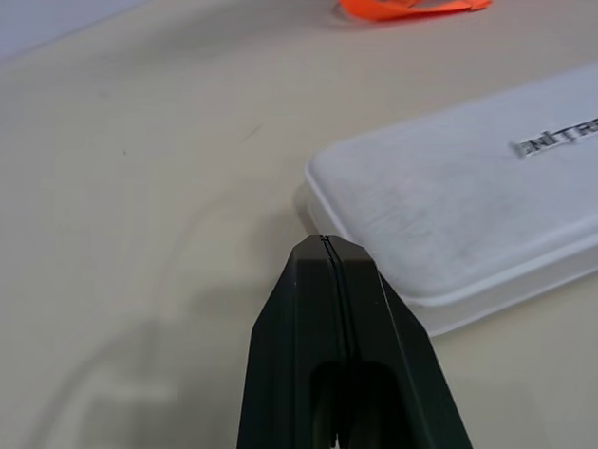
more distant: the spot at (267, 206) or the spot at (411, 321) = spot at (267, 206)
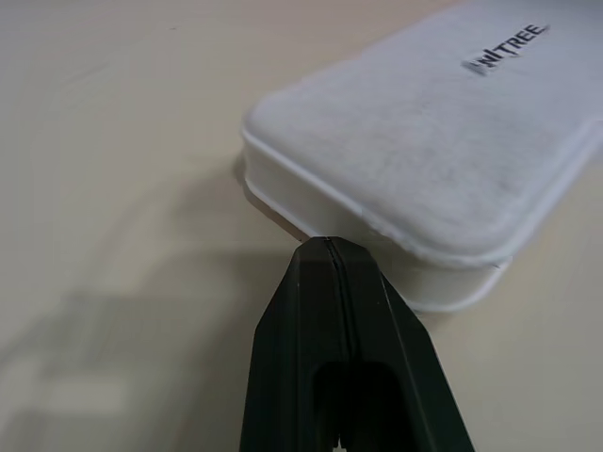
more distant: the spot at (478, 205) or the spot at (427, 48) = spot at (427, 48)
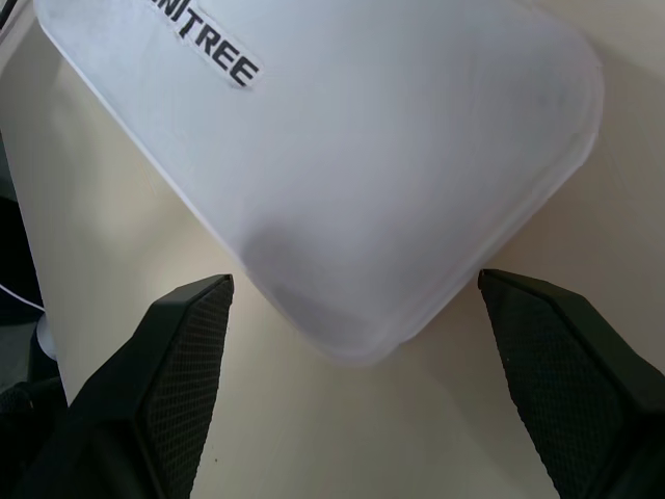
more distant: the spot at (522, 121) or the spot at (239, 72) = spot at (239, 72)
